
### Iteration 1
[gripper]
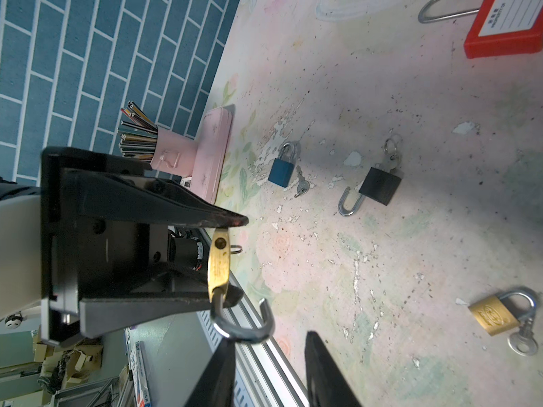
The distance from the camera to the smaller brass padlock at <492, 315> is 16.4 centimetres.
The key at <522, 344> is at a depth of 15.7 centimetres.
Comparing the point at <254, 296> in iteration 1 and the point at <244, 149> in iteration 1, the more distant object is the point at <244, 149> in iteration 1.
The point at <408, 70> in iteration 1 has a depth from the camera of 24.9 centimetres.

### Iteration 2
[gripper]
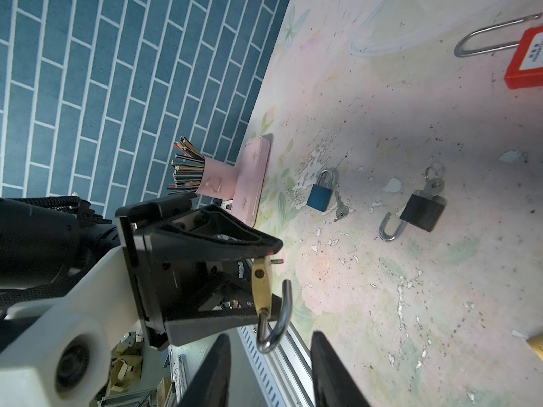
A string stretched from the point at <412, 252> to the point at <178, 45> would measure 66.0 centimetres.
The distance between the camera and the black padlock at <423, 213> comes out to 24.1 centimetres.
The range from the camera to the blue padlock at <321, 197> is 36.0 centimetres.
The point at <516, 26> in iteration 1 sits 17.8 centimetres from the camera.
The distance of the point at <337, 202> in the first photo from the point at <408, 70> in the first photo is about 14.9 centimetres.
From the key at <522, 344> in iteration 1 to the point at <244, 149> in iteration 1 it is 41.3 centimetres.
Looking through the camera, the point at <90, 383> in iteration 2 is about 10.0 centimetres away.
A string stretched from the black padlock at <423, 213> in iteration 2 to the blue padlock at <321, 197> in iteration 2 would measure 14.4 centimetres.
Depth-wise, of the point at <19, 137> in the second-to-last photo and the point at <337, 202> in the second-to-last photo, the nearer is the point at <337, 202> in the second-to-last photo.
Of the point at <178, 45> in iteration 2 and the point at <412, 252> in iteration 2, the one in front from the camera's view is the point at <412, 252> in iteration 2.
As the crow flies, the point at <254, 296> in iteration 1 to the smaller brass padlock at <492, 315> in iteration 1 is 27.8 centimetres.
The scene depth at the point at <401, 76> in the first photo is 25.3 centimetres.
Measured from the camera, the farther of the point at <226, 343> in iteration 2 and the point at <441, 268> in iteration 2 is the point at <441, 268> in iteration 2.
